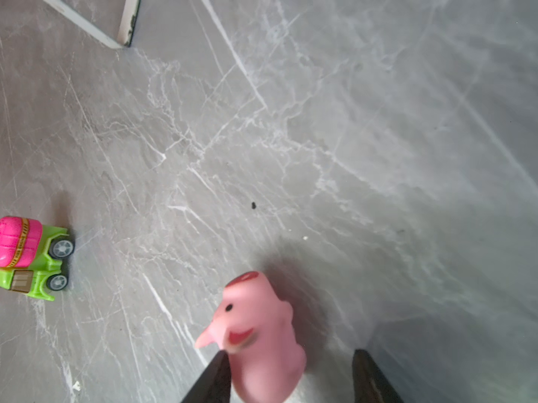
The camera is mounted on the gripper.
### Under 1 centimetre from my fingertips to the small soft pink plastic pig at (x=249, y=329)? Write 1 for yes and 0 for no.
0

